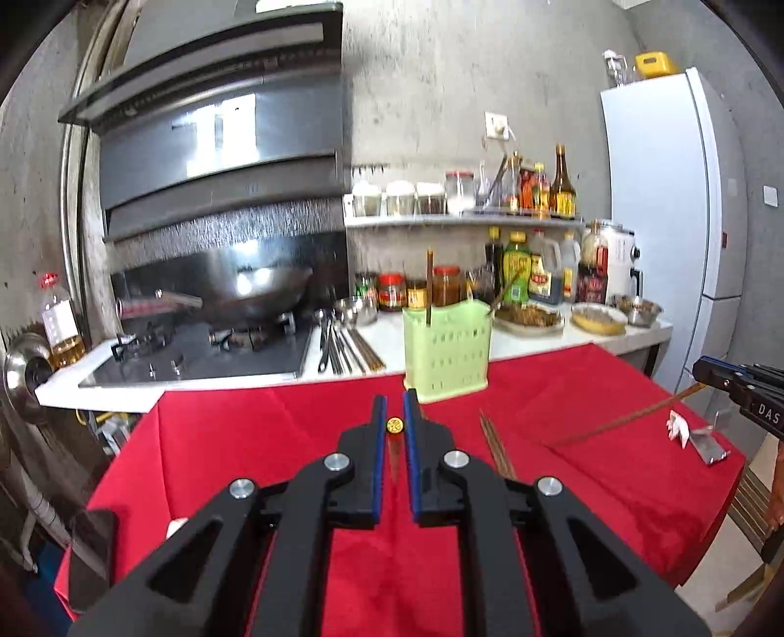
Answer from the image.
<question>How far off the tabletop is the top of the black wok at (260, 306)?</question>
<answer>7.6 inches.</answer>
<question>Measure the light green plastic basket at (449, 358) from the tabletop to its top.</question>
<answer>5.1 inches.</answer>
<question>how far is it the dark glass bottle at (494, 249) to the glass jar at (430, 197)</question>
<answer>11.3 inches.</answer>
